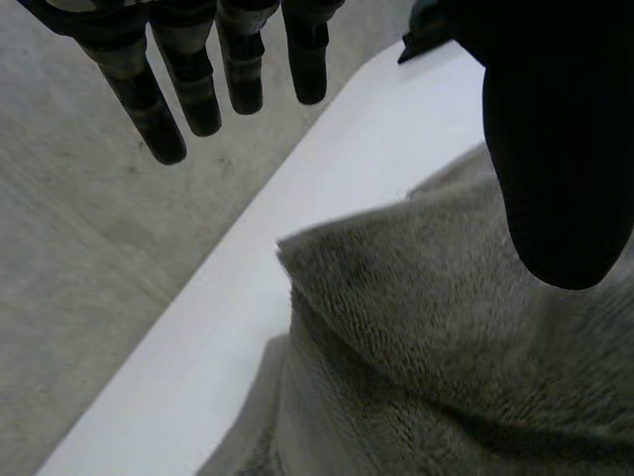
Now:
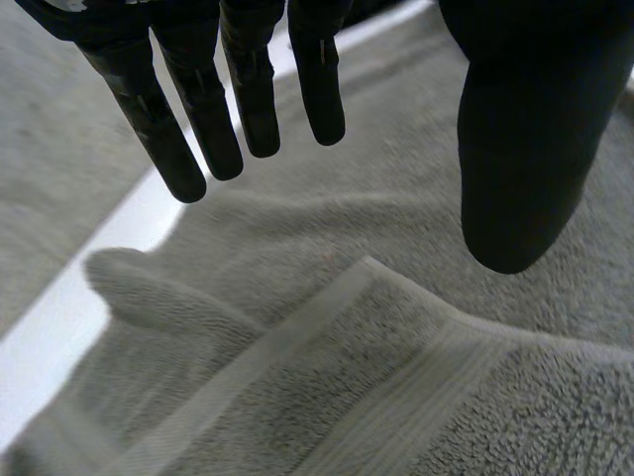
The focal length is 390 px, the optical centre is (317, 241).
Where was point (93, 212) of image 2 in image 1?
[193, 250]
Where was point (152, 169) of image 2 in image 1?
[251, 202]
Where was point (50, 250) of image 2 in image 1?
[150, 291]
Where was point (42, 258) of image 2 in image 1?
[142, 300]
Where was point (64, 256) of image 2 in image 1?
[164, 297]
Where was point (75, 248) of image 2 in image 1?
[175, 289]
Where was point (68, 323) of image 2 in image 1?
[166, 380]
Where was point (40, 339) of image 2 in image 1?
[137, 396]
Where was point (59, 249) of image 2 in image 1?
[160, 290]
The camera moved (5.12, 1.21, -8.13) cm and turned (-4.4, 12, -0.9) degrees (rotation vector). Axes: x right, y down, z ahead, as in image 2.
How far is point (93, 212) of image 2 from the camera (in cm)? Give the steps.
In image 1: (193, 250)
Lens distortion: small
Without the rotation = (193, 250) rotated by (4.4, -12, 0.9) degrees = (95, 217)
Parallax in y = 217 - 212 = 5 px, too small to triangulate
Depth by eye ≈ 57.5 cm
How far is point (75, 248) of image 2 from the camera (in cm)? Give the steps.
In image 1: (175, 289)
Lens distortion: small
Without the rotation = (175, 289) rotated by (4.4, -12, 0.9) degrees = (74, 259)
Parallax in y = 259 - 248 = 11 px
Pixels from centre = 259 - 241 = 18 px
Depth = (focal length · move down - pixels from centre · move ahead) / parallax = (390 · 1.21 - 18 · (-8.13)) / 11 = (471.9 - (-146.34)) / 11 = 618.24 / 11 = 56.2 cm
